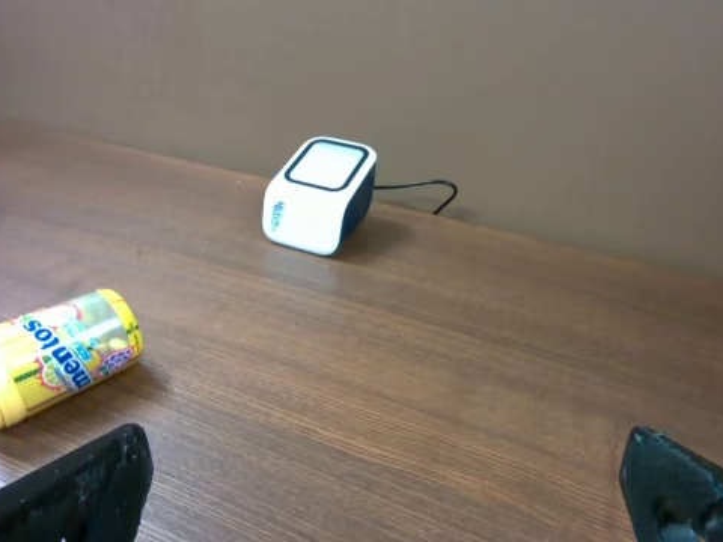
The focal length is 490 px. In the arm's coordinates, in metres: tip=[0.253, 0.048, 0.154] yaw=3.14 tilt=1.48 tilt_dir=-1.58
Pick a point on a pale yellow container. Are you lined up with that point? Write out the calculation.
Pale yellow container: at (21, 363)
Where the gripper would land, going straight down: below the image
Offset right in the image ~ -0.194 m
Offset up in the image ~ 0.144 m
Image right, in the arm's axes = (cos(yaw), sin(yaw)) = (cos(3.14), sin(3.14)) = (-1.000, 0.002)
Image up, in the arm's axes = (-sin(yaw), cos(yaw)) = (-0.002, -1.000)
Move = offset right * image right + offset up * image up = -0.194 * (-1.000, 0.002) + 0.144 * (-0.002, -1.000) = (0.194, -0.144) m
Goal = tip + move = (0.253, 0.048) + (0.194, -0.144) = (0.447, -0.096) m
Distance to move = sqrt(0.194**2 + (-0.144)**2) = 0.242 m
Lined up (within 0.02 m)? 0.242 >= 0.02, so no
